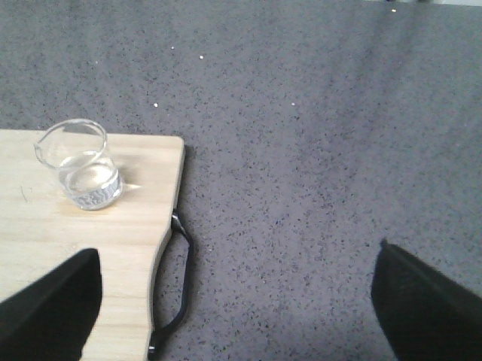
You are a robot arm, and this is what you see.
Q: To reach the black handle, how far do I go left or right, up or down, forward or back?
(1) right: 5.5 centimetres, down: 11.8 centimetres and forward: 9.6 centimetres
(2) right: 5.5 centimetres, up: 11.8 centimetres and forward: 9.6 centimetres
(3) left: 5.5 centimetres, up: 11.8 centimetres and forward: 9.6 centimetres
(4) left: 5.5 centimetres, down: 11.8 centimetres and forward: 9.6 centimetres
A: (4) left: 5.5 centimetres, down: 11.8 centimetres and forward: 9.6 centimetres
